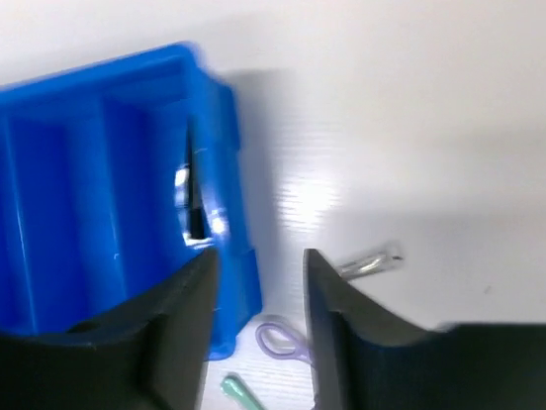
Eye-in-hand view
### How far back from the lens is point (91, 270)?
About 35.4 cm

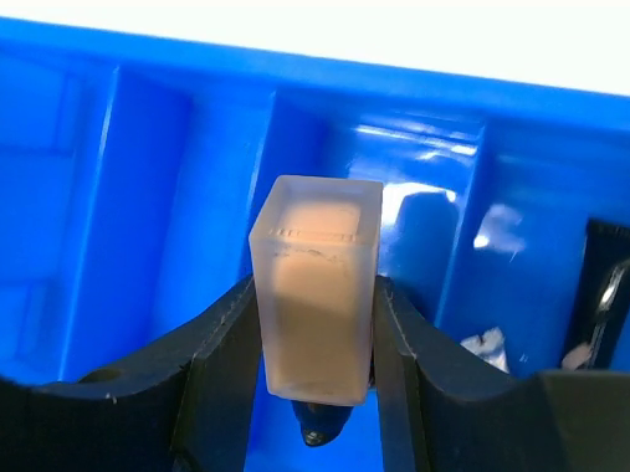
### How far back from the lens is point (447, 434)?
About 4.7 cm

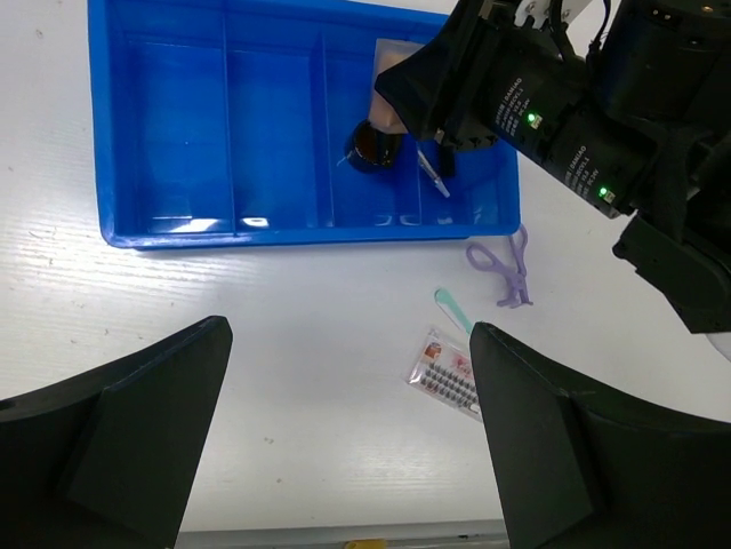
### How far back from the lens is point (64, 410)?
About 7.3 cm

